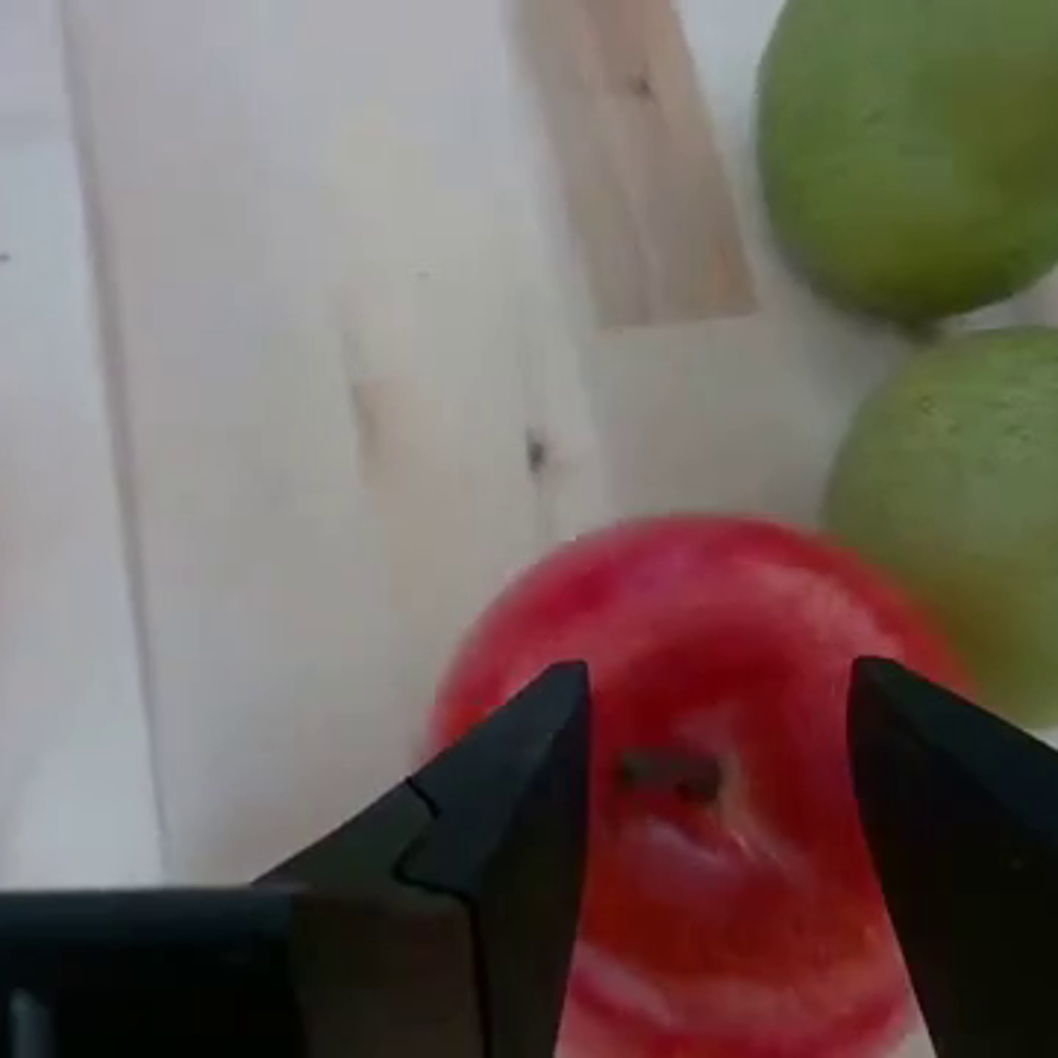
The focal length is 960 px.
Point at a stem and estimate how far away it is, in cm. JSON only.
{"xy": [653, 768], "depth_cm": 11.6}
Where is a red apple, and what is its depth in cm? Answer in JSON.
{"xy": [718, 612], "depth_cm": 12.0}
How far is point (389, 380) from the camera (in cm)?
19.0
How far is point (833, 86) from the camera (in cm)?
17.7
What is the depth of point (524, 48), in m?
0.216
